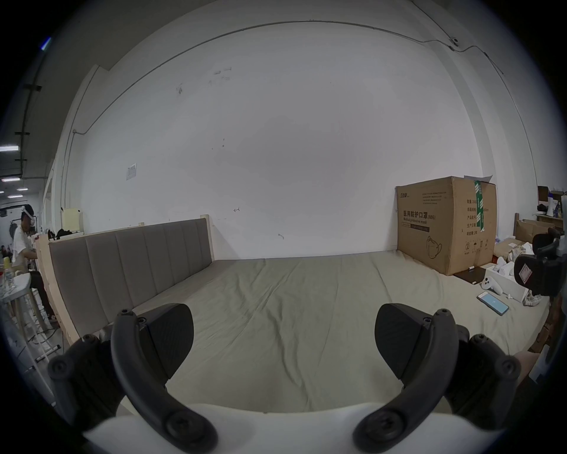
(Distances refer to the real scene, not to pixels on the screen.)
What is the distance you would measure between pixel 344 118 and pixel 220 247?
1.452 meters

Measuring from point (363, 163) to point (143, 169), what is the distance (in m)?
2.119

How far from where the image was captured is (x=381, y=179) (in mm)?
1123

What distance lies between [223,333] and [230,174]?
113.5cm

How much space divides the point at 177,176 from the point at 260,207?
864 millimetres

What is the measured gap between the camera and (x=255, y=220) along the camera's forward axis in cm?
127.1

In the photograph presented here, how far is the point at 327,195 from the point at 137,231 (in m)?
1.196

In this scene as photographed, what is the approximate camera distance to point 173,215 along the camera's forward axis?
134.6 cm

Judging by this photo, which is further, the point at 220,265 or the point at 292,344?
the point at 220,265

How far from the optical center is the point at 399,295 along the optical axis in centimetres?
53.0

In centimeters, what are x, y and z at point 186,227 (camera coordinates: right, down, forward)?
(-63.9, 0.0, 99.3)

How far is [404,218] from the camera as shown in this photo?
1038 millimetres

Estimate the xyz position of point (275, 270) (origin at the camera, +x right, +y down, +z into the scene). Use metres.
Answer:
(-0.046, 0.259, 0.989)

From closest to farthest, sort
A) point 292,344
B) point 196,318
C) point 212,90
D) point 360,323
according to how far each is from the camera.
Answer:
point 292,344 → point 360,323 → point 196,318 → point 212,90

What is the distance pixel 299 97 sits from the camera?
1115 mm

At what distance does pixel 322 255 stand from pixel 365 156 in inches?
32.81

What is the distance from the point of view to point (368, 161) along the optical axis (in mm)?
1119

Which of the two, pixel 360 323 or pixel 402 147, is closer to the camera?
pixel 360 323

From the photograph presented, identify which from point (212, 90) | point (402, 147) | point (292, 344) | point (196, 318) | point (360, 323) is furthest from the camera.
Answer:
point (212, 90)

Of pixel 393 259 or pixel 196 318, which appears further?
pixel 393 259

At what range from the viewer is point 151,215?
137.3cm

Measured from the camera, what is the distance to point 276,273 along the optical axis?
94.2cm

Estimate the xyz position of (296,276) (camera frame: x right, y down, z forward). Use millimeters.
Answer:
(71, 261, 880)
